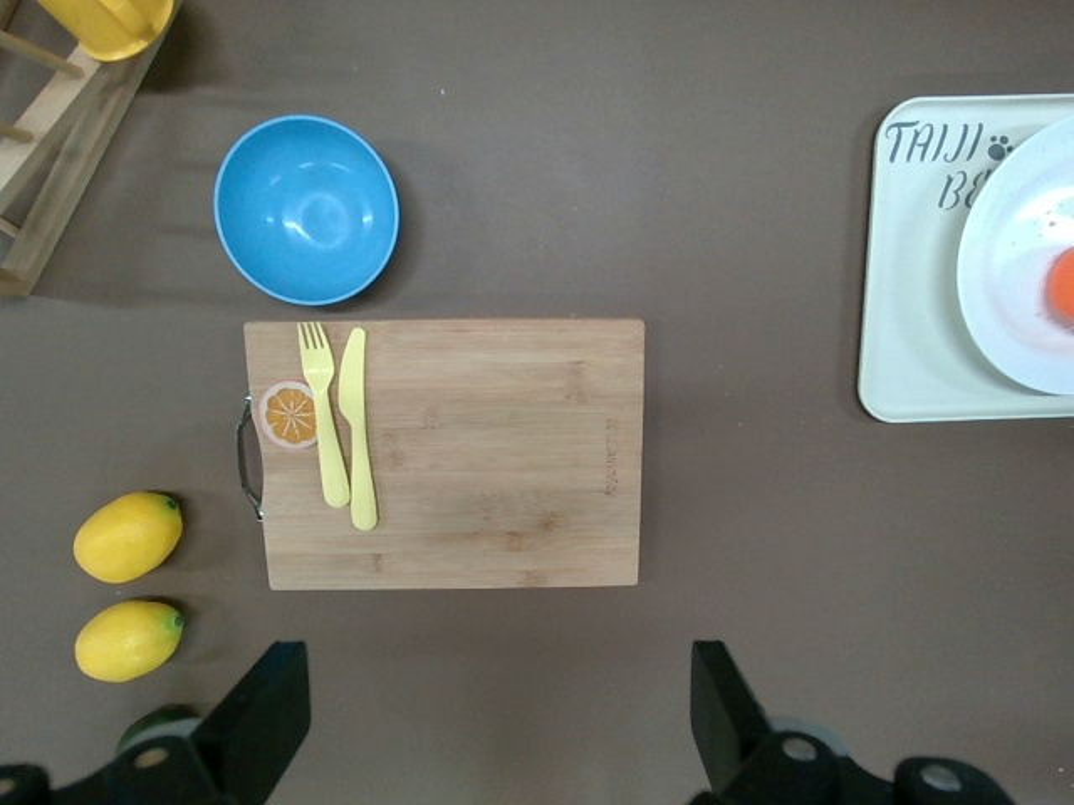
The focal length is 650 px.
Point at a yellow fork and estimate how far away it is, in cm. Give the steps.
Location: (319, 368)
Edge pixels: (311, 323), (341, 507)
Size in the image = √((341 - 311)² + (507 - 323)²) = 186 px
Physical size ≈ 15.7 cm
Depth = focal length · physical size / size in the image = 650 · 15.7 / 186 = 54.9 cm
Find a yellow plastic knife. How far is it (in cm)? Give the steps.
Location: (353, 369)
Edge pixels: (350, 336), (363, 529)
Size in the image = √((363 - 350)² + (529 - 336)²) = 193 px
Physical size ≈ 16.6 cm
Depth = focal length · physical size / size in the image = 650 · 16.6 / 193 = 55.9 cm
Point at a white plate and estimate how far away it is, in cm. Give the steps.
Location: (1019, 222)
Edge pixels: (1015, 151), (1015, 379)
Size in the image = 379 - 151 = 228 px
Physical size ≈ 18.9 cm
Depth = focal length · physical size / size in the image = 650 · 18.9 / 228 = 53.9 cm
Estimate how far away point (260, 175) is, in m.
0.49
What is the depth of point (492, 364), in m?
0.54
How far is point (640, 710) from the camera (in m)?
0.62
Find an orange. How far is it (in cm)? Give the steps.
Location: (286, 411)
Edge pixels: (284, 381), (288, 448)
Size in the image = √((288 - 284)² + (448 - 381)²) = 67 px
Physical size ≈ 5.7 cm
Depth = focal length · physical size / size in the image = 650 · 5.7 / 67 = 55.3 cm
